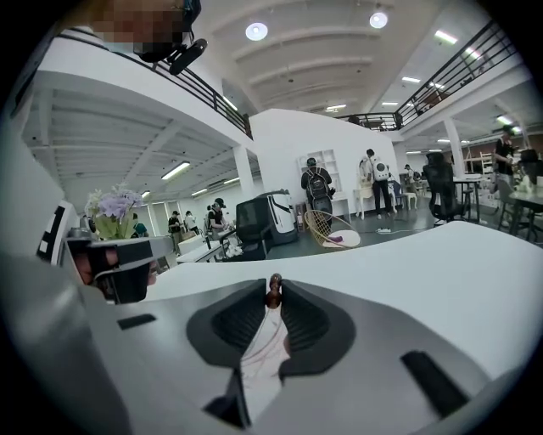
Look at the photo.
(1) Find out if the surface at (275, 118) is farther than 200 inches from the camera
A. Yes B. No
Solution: B
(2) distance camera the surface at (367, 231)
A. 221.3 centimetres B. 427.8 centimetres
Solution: A
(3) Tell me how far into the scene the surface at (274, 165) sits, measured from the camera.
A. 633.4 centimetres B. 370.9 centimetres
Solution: B
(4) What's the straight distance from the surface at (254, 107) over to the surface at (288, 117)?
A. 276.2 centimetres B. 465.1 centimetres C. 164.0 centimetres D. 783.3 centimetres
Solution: A
